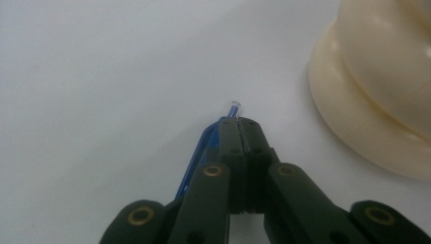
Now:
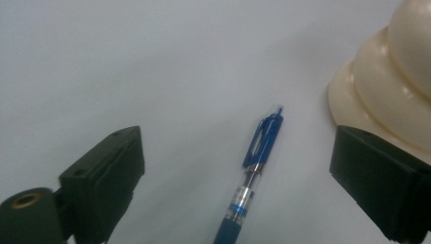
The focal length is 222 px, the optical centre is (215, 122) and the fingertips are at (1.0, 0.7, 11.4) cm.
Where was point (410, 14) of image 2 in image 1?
out of view
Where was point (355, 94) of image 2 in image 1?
[344, 69]
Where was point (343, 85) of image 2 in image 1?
[327, 58]
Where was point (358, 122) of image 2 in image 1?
[354, 115]
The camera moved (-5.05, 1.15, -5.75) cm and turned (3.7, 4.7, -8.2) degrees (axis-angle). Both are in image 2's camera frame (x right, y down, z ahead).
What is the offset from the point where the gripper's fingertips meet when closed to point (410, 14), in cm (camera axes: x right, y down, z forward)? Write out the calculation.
Same point in image 1: out of view, so can't triangulate
Estimated depth ≈ 12.1 cm
Right of the camera = (x - centre x) * depth / focal length = (410 - 215) * 12.1 / 222 = 10.6 cm
Down from the camera = (y - centre y) * depth / focal length = (14 - 122) * 12.1 / 222 = -5.9 cm
Offset = (right, down, depth) - fingertips = (10.6, -5.9, 12.1) - (1.0, 0.7, 11.4) = (9.6, -6.6, 0.7) cm
Is that point where the fingertips would close? no
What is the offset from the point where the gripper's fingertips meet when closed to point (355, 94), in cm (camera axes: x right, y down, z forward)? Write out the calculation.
Same point in image 1: (344, 69)
Lens distortion: small
With the camera's turn undone = (344, 69) rotated by (-3.7, -4.7, 8.2) degrees = (324, 102)
Parallax in x = 324 - 355 = -31 px
Pixels from centre = 324 - 215 = 109 px
Depth = (focal length * move right - pixels from centre * move ahead) / parallax = (222 * (-5.05) - 109 * (-5.75)) / (-31) = (-1121.1 - (-626.75)) / (-31) = -494.35 / (-31) = 15.9 cm
Right of the camera = (x - centre x) * depth / focal length = (355 - 215) * 15.9 / 222 = 10.0 cm
Down from the camera = (y - centre y) * depth / focal length = (94 - 122) * 15.9 / 222 = -2.0 cm
Offset = (right, down, depth) - fingertips = (10.0, -2.0, 15.9) - (1.0, 0.7, 11.4) = (9.0, -2.7, 4.5) cm
Is that point where the fingertips would close? no
